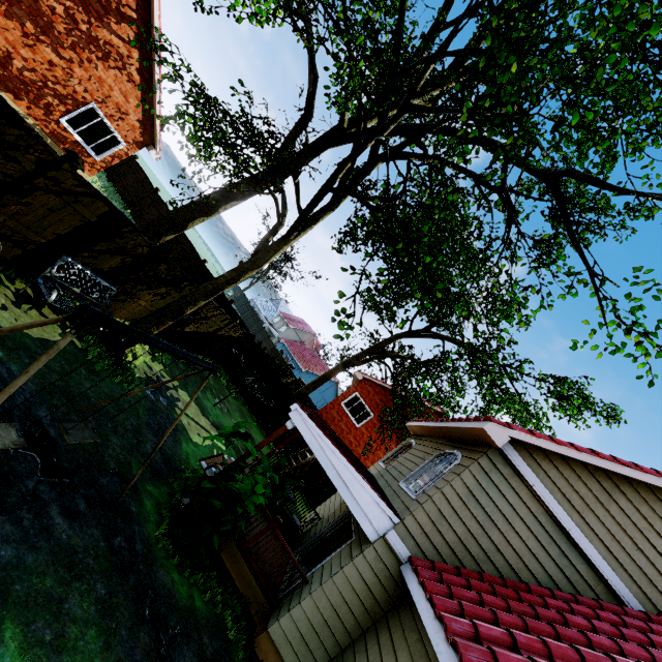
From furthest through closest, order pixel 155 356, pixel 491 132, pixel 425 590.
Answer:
1. pixel 155 356
2. pixel 425 590
3. pixel 491 132

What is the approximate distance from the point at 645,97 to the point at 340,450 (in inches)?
567

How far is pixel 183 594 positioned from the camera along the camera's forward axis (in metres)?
5.47

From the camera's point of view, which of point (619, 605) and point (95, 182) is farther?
point (95, 182)

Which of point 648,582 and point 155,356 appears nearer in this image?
point 648,582

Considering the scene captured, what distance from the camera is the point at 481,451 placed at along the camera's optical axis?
7246mm

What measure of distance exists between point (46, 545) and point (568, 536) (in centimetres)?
865

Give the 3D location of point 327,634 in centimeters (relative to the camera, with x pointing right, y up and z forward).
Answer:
(-7, -573, 625)

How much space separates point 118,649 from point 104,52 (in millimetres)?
16290

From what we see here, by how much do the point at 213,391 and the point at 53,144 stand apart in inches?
449

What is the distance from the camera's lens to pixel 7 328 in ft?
8.98

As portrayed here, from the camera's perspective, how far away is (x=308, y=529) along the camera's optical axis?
11492 mm

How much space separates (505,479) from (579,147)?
40.8ft

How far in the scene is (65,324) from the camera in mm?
7234

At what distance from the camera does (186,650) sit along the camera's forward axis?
15.9 ft

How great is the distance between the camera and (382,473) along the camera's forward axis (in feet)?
38.5

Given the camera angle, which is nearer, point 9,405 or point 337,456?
point 9,405

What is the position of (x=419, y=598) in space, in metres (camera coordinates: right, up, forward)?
(1.40, -4.22, 5.22)

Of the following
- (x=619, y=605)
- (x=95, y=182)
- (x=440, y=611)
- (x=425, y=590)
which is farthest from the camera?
(x=95, y=182)

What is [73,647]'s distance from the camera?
3.57 meters

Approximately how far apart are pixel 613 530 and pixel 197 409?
11232 mm

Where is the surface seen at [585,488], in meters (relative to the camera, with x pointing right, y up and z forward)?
(5.23, -3.23, 6.79)

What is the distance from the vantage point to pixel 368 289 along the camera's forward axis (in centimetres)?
442
